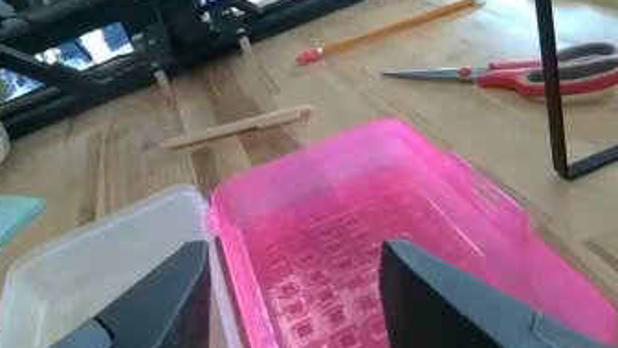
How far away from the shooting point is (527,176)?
0.36 meters

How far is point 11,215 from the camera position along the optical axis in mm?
500

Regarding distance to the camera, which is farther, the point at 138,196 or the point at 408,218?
the point at 138,196

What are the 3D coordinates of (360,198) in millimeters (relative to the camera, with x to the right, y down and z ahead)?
(31, 15, 383)

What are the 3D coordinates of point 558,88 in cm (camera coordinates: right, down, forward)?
(12.8, -4.5, 32.4)

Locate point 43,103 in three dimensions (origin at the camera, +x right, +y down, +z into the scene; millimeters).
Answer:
(-323, -86, 692)

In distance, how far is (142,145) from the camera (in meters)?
0.56

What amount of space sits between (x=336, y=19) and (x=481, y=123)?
328 mm

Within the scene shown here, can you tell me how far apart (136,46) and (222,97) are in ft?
0.79

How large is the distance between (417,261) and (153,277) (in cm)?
4.2

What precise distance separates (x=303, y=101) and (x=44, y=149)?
299 mm

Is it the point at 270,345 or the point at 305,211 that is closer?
the point at 270,345

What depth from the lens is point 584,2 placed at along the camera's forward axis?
54.5 cm

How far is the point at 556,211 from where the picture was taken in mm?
332

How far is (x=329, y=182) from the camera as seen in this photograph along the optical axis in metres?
0.40

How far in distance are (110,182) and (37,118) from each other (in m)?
0.24

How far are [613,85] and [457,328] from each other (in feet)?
1.24

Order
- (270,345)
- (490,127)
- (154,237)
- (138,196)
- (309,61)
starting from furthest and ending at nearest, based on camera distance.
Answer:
(309,61) → (138,196) → (490,127) → (154,237) → (270,345)

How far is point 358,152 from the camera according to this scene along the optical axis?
405 millimetres

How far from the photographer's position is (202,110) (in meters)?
0.59

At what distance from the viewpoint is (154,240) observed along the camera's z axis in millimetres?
383

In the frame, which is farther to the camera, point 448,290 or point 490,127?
point 490,127

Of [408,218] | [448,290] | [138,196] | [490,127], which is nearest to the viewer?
[448,290]
